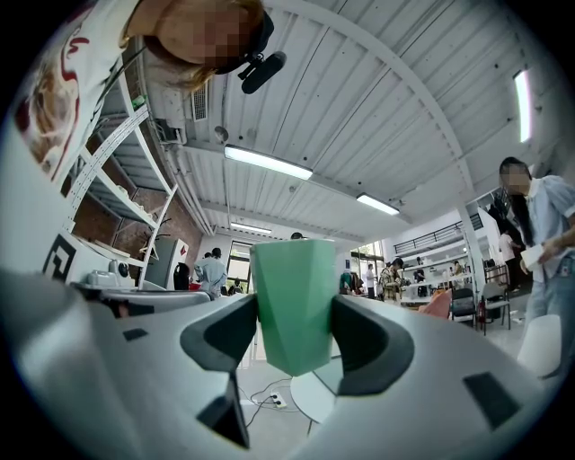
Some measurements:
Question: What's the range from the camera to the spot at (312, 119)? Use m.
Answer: about 1.44 m

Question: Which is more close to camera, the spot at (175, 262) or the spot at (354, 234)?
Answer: the spot at (175, 262)

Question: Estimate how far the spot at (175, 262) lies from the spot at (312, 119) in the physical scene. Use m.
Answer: about 2.94 m

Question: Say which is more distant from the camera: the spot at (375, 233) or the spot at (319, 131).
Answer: the spot at (375, 233)

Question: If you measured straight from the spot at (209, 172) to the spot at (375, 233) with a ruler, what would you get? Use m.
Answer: about 5.32 m

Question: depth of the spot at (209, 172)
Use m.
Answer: about 2.39 m

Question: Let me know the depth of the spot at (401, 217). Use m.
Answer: about 3.12 m

